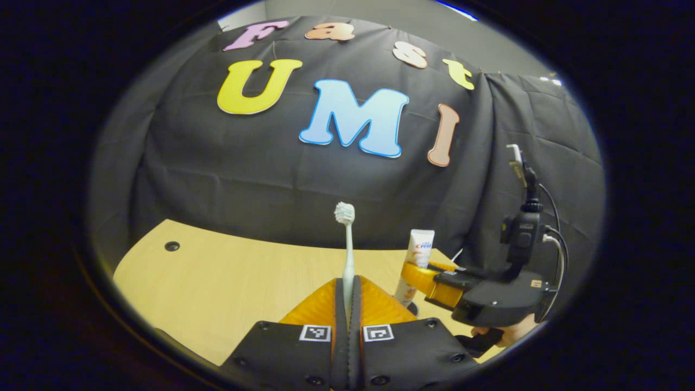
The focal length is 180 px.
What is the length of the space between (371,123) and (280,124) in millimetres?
359

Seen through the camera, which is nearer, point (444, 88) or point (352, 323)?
point (352, 323)

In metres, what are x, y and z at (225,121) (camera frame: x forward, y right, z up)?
(0.499, -0.483, 0.354)

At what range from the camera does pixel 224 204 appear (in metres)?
0.59

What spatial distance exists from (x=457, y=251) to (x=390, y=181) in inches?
30.71

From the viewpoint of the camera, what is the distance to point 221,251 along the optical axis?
1.397 feet

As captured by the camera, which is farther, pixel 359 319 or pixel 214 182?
pixel 214 182

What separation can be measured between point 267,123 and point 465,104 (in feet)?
3.50

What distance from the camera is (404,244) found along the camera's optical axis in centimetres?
83.0

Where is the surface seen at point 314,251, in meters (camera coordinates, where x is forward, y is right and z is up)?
(0.610, -0.117, -0.219)

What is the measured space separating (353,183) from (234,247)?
20.64 inches

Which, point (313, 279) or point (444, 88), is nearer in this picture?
point (313, 279)

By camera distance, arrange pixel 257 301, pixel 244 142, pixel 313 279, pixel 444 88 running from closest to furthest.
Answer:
pixel 257 301
pixel 313 279
pixel 244 142
pixel 444 88

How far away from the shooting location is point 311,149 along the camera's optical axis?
0.62 meters

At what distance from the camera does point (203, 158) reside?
1.680 feet

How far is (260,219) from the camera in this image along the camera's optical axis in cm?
64.3

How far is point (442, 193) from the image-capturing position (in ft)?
2.62

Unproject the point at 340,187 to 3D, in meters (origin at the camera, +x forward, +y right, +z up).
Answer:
(0.683, -0.022, 0.054)

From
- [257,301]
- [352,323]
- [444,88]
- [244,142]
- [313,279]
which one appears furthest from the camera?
[444,88]

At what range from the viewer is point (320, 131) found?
23.91 inches

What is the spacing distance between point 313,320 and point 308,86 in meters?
0.76

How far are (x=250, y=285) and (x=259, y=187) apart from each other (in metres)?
0.41

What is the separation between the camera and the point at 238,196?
23.50 inches
